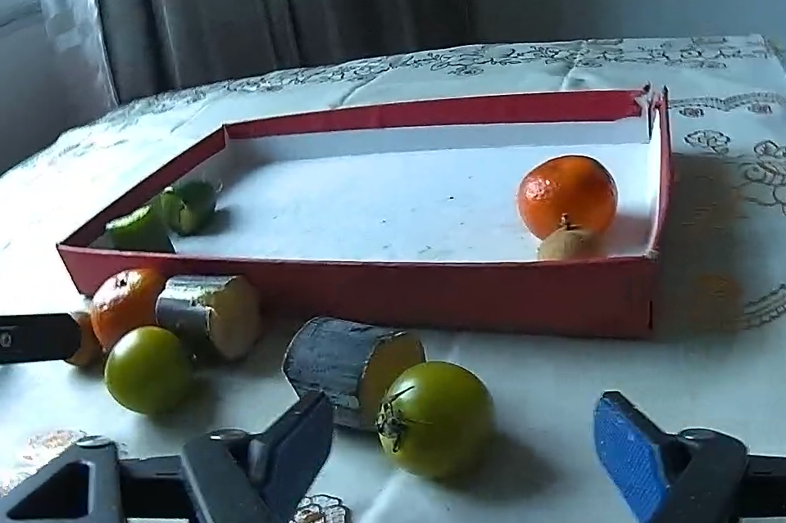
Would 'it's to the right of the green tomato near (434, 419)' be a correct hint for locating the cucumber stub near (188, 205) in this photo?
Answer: no
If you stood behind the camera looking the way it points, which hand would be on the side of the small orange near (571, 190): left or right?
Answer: right
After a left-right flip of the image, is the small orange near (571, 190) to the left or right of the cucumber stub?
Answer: left
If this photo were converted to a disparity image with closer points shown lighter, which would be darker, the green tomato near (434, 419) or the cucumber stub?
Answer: the cucumber stub
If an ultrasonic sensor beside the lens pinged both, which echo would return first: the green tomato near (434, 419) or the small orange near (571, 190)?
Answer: the green tomato
